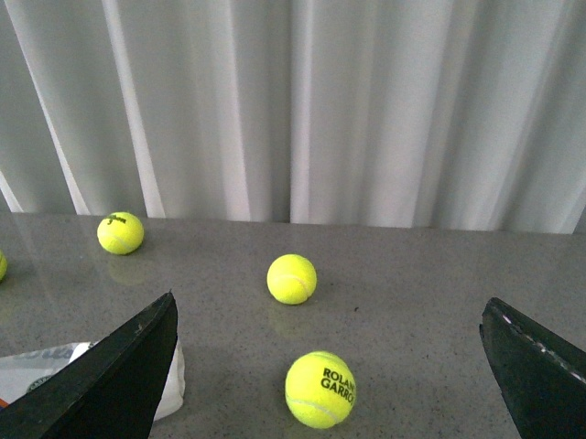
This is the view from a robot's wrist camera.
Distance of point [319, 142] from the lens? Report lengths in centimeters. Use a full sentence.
Point [319, 142] sits 61.3 cm from the camera.
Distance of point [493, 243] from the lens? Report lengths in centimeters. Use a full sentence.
Point [493, 243] sits 65.3 cm from the camera.
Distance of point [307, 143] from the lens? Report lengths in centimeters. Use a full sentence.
Point [307, 143] sits 60.8 cm from the camera.
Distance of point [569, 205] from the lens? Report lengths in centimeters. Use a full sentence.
Point [569, 205] sits 65.8 cm from the camera.
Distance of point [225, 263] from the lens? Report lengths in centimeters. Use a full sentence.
Point [225, 263] sits 58.4 cm from the camera.
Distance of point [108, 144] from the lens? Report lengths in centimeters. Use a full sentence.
Point [108, 144] sits 66.8 cm from the camera.
